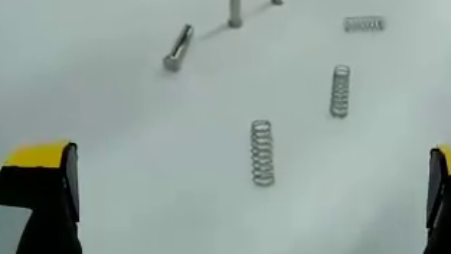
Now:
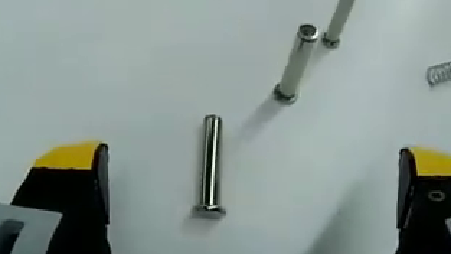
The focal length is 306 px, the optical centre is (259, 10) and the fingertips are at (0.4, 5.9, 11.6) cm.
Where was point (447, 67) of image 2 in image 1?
[366, 20]
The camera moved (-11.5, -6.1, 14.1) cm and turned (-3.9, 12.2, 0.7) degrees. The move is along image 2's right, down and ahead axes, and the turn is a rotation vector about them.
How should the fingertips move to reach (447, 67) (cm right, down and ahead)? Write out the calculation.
Match in image 1: (366, 20)
Lens distortion: too large to triangulate
Depth by eye ≈ 22.8 cm
Right of the camera ≈ 16.4 cm
Down from the camera ≈ 5.0 cm
From the fingertips = (right, down, depth) - fingertips = (16.4, 5.0, 22.8) - (0.4, 5.9, 11.6) = (16.0, -0.9, 11.2) cm
Between the fingers? no
